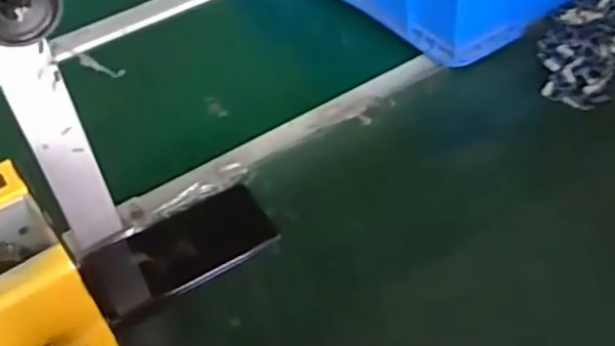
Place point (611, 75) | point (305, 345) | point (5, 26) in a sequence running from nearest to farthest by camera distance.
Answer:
point (5, 26)
point (305, 345)
point (611, 75)

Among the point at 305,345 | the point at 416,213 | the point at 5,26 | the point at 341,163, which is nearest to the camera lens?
the point at 5,26

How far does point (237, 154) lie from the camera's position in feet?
2.141

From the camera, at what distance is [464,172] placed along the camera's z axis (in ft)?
1.888

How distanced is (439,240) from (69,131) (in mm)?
309

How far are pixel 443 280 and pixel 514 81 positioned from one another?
279 millimetres

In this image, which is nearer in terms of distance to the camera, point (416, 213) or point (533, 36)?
point (416, 213)

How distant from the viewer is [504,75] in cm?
70.7

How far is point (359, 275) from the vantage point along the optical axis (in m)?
0.538

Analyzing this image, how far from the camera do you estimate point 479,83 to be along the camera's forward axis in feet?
2.291

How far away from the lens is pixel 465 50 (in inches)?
27.99

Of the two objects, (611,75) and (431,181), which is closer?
(431,181)

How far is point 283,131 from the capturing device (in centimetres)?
67.8

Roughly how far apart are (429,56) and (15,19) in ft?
1.504

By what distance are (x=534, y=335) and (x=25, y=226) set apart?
0.378 metres

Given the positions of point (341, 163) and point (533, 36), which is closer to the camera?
point (341, 163)

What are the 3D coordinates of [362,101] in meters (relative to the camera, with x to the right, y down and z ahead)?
(0.058, -0.075, 0.688)

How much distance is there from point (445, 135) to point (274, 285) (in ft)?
0.707

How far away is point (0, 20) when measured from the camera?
0.402 meters

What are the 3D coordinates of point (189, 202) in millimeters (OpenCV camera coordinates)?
(-111, 27, 612)

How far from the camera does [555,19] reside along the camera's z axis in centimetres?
76.1

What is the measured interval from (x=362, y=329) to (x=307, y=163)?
0.185 metres

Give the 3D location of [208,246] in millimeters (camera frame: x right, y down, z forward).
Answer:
(-88, 65, 575)
